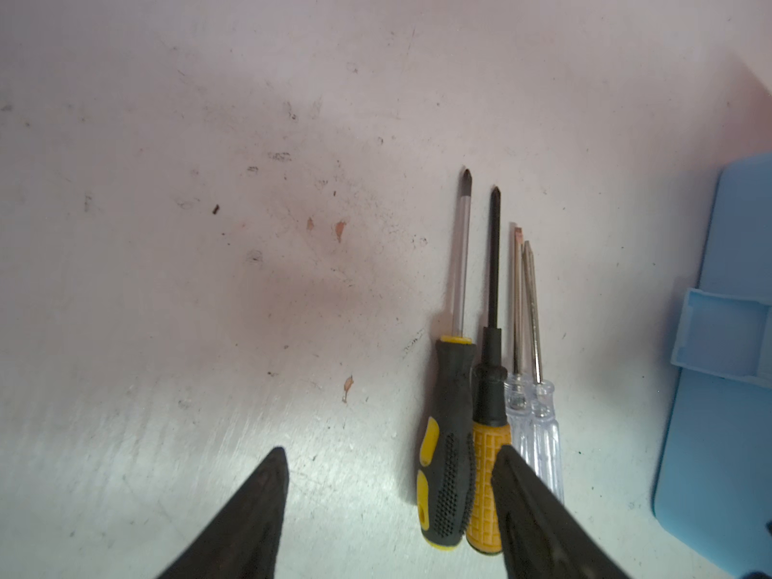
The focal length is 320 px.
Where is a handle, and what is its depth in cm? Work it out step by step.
Position in the image: (445, 457)
Opposite edges: (422, 440), (473, 445)
Size in pixels = sqrt((473 - 422)^2 + (445 - 440)^2) = 51 px
Real size ≈ 2.2 cm
Distance from the camera = focal length * real size / size in pixels = 320 * 2.2 / 51 = 13.8 cm
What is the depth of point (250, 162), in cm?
12.4
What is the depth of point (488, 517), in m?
0.147
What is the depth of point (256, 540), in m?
0.080
